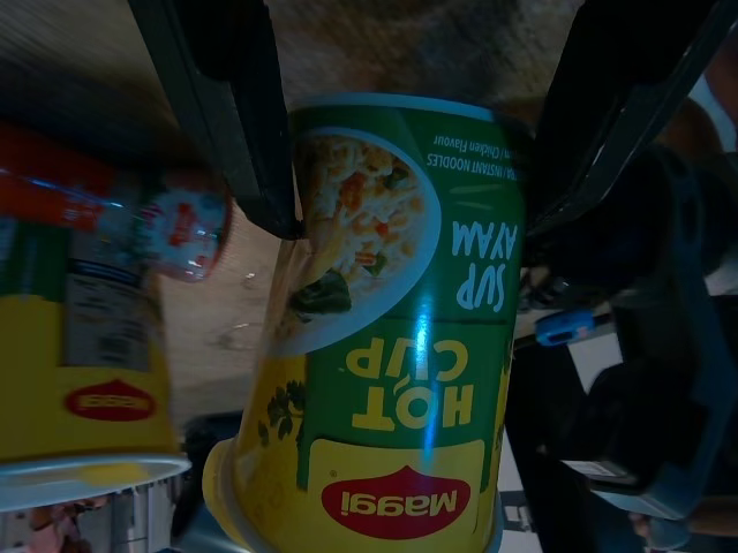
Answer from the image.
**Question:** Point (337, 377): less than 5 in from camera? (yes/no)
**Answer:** yes

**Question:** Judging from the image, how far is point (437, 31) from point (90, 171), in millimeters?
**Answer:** 123 mm

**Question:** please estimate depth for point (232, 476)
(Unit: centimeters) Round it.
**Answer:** 11 cm

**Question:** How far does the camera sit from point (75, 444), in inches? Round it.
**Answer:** 5 in

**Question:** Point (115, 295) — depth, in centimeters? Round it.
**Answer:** 17 cm

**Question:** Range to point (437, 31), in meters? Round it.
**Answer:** 0.15 m

